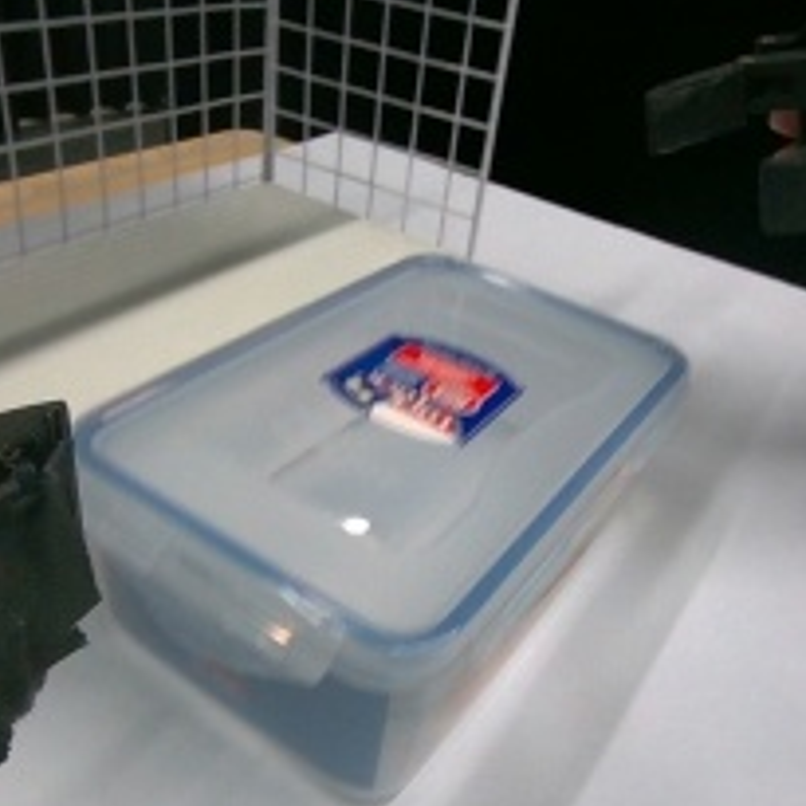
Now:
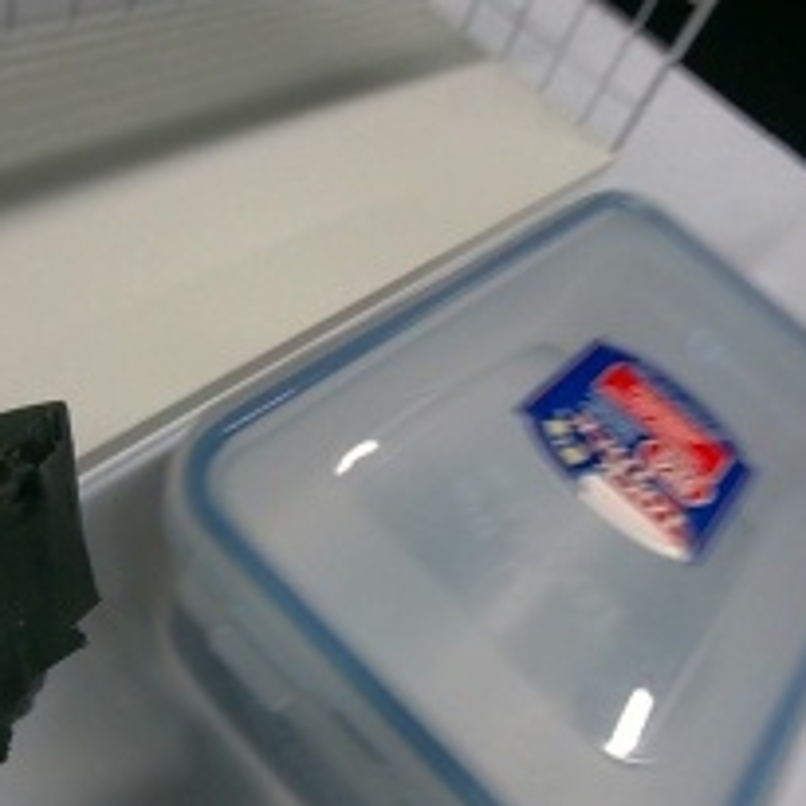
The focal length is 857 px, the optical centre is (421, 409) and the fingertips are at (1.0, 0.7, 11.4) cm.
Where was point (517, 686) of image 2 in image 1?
[315, 523]
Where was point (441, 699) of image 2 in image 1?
[254, 534]
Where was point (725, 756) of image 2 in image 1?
[487, 547]
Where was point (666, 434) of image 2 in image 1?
[445, 377]
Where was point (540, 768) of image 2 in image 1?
[330, 562]
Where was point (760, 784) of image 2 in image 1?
[520, 559]
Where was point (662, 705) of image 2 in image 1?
[432, 523]
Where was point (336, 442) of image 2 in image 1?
[187, 413]
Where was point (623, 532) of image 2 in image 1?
[403, 434]
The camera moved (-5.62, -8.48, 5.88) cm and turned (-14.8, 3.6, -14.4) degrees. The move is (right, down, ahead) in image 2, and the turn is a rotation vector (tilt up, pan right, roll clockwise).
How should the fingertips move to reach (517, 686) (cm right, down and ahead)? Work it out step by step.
Match in image 1: (315, 523)
Lens distortion: small
Corrected for the turn = (315, 523) rotated by (14.8, -3.6, 14.4) degrees = (262, 265)
Parallax in y = 265 − 686 = -421 px
Pixels from centre = 265 − 409 = -144 px
Depth = (focal length × move down − pixels from centre × move ahead) ÷ parallax = (857 × (-8.48) − (-144) × 5.88) ÷ (-421) = (-7267.36 − (-846.72)) ÷ (-421) = -6420.64 ÷ (-421) = 15.3 cm
Right of the camera = (x − centre x) × depth ÷ focal length = (517 − 421) × 15.3 ÷ 857 = 1.7 cm
Down from the camera = (y − centre y) × depth ÷ focal length = (686 − 409) × 15.3 ÷ 857 = 4.9 cm
From the fingertips = (right, down, depth) − fingertips = (1.7, 4.9, 15.3) − (1.0, 0.7, 11.4) = (0.7, 4.2, 3.9) cm
Between the fingers? no
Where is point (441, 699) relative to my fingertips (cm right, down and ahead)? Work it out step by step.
Match in image 1: (254, 534)
Lens distortion: small
Corrected for the turn = (254, 534) rotated by (14.8, -3.6, 14.4) degrees = (199, 261)
Parallax in y = 261 − 699 = -438 px
Pixels from centre = 261 − 409 = -148 px
Depth = (focal length × move down − pixels from centre × move ahead) ÷ parallax = (857 × (-8.48) − (-148) × 5.88) ÷ (-438) = (-7267.36 − (-870.24)) ÷ (-438) = -6397.12 ÷ (-438) = 14.6 cm
Right of the camera = (x − centre x) × depth ÷ focal length = (441 − 421) × 14.6 ÷ 857 = 0.3 cm
Down from the camera = (y − centre y) × depth ÷ focal length = (699 − 409) × 14.6 ÷ 857 = 4.9 cm
From the fingertips = (right, down, depth) − fingertips = (0.3, 4.9, 14.6) − (1.0, 0.7, 11.4) = (-0.7, 4.2, 3.2) cm
Between the fingers? no
